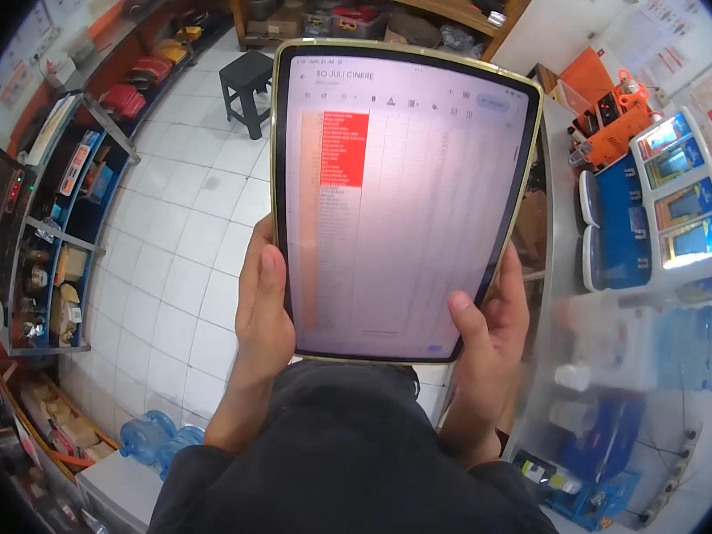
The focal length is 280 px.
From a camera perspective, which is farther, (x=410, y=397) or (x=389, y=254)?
(x=410, y=397)

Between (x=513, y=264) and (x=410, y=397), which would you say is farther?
(x=410, y=397)

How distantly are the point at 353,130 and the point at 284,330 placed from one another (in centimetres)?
14.5

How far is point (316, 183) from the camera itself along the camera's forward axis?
16.4 cm

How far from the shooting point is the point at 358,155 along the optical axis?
0.153 metres

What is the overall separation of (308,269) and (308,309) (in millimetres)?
39

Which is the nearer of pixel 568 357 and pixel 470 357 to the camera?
pixel 470 357

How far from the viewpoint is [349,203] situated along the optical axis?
0.557 ft

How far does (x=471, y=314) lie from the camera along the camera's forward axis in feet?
0.578

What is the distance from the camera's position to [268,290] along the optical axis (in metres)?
0.184

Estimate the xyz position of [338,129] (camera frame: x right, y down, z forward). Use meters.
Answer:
(-0.011, -0.080, 0.146)

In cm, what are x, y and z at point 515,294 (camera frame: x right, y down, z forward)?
(12.0, 2.2, 18.2)

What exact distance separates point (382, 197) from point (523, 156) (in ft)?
0.324

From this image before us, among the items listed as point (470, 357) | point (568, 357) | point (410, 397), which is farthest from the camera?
point (568, 357)

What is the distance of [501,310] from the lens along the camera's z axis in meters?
0.192

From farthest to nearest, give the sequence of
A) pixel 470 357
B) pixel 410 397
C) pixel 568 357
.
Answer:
pixel 568 357, pixel 410 397, pixel 470 357

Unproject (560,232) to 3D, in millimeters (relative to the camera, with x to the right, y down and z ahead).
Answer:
(779, -127, 831)

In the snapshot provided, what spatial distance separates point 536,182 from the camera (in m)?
1.495

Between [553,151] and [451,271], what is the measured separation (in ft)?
3.950

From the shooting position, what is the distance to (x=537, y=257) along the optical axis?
1330 millimetres

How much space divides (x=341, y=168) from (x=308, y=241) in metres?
0.056

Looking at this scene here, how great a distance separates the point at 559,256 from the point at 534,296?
57.5 centimetres

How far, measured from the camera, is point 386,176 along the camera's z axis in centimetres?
16.0
